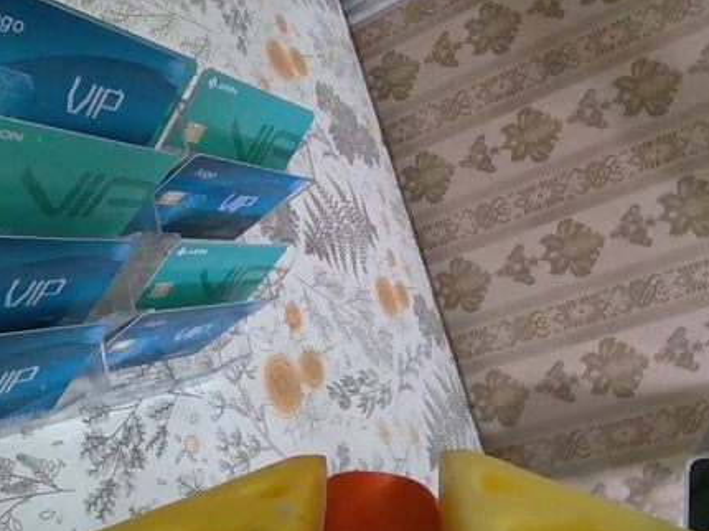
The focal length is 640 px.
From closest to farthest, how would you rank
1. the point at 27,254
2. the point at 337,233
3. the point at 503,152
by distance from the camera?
the point at 27,254, the point at 337,233, the point at 503,152

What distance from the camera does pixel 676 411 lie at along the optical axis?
0.67 metres

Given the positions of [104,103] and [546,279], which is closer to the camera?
[104,103]

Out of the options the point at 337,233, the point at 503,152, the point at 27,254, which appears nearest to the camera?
the point at 27,254

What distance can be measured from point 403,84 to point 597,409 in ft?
1.50

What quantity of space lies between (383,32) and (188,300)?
2.068 feet

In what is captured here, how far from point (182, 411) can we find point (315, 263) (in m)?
0.20

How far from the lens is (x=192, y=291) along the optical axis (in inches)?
11.60

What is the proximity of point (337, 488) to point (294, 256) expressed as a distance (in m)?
0.40

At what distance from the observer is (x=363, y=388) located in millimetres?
514

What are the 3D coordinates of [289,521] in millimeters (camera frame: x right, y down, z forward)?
(-7, 29, 72)

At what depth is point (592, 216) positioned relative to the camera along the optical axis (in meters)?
0.71

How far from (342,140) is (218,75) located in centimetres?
40.3

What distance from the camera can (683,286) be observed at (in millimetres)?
665

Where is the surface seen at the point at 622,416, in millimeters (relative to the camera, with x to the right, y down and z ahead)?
(292, 164, 693)

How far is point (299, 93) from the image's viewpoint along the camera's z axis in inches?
23.32

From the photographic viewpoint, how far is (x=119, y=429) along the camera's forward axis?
29.4 centimetres

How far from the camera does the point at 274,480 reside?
0.08 metres

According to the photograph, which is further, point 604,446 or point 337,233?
point 604,446

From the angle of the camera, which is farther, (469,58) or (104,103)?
(469,58)

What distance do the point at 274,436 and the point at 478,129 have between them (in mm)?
504

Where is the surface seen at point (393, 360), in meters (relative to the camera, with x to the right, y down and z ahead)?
(0.035, 0.085, 0.582)

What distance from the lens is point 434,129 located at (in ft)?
2.61
